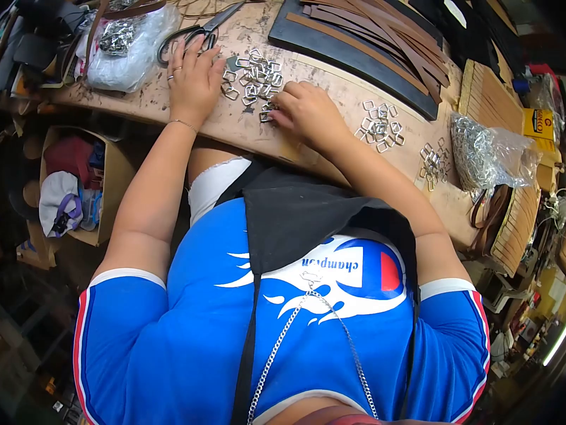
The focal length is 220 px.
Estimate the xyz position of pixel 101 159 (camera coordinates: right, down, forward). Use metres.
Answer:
(-0.517, -0.152, 0.448)

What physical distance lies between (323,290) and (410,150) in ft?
1.28

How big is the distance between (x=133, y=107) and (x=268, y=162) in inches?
11.81

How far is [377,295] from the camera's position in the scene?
17.2cm

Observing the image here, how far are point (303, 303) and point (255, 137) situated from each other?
0.958 feet

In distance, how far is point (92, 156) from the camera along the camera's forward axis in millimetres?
446

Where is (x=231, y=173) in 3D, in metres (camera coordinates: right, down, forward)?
(-0.093, -0.070, 0.384)

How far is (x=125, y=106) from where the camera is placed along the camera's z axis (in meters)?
0.31

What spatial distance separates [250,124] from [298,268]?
275 millimetres

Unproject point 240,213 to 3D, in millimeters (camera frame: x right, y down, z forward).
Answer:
(-43, 1, 220)

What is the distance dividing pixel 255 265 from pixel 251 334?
60 millimetres

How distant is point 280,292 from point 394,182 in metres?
0.23

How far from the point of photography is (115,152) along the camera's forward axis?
0.43 metres

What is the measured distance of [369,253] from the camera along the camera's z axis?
20.0 cm

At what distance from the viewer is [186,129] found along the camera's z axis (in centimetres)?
30.1

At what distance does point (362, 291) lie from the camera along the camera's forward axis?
176mm

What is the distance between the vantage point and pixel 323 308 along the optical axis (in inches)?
6.88

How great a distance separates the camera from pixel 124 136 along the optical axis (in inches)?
16.98
